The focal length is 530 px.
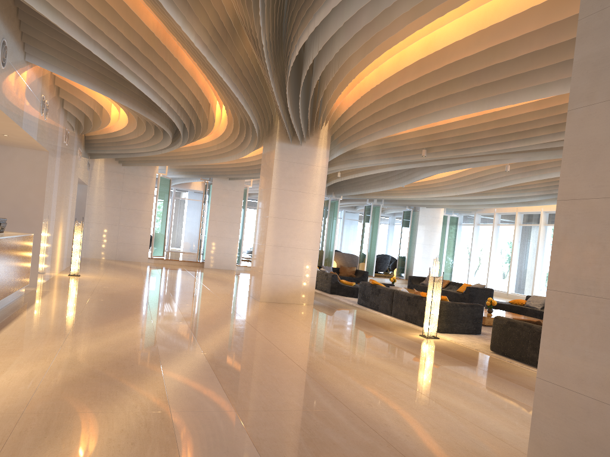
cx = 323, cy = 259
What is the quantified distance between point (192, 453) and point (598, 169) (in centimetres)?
315

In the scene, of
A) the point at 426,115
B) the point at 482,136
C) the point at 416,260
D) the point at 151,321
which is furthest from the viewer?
the point at 416,260

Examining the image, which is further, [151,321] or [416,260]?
[416,260]

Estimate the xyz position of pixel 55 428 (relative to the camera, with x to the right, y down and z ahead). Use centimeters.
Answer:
(-177, 112, 350)

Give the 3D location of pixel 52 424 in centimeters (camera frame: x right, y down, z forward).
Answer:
(-182, 112, 356)

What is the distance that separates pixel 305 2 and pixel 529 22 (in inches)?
92.4

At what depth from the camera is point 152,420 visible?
12.5 feet

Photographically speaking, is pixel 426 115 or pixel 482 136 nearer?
pixel 426 115

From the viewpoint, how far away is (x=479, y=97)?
23.5 ft

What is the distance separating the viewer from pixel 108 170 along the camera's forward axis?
19.5 m

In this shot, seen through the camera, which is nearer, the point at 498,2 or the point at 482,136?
the point at 498,2

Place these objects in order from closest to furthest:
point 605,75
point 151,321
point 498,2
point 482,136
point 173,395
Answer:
point 605,75
point 173,395
point 498,2
point 151,321
point 482,136

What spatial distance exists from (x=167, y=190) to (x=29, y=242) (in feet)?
40.1

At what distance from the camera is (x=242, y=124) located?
1306cm

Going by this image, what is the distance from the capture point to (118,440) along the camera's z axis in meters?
3.41

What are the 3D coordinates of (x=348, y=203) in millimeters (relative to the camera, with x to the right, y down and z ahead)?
(1229, -2728, 26095)

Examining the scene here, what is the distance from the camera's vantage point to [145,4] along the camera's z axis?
6.29m

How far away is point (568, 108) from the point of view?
3.66 m

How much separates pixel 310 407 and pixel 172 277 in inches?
450

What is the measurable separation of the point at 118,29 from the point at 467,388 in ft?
19.4

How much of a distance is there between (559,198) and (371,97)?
5.71 m

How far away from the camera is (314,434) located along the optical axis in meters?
3.90

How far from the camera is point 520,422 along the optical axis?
4.71 meters
